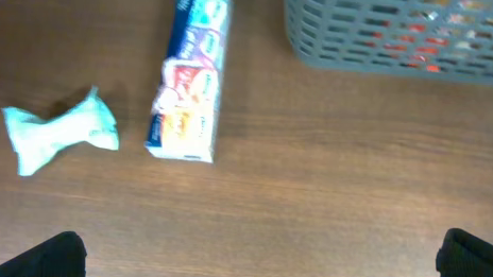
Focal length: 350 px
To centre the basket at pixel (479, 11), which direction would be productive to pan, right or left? Right
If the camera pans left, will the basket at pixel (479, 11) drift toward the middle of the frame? No
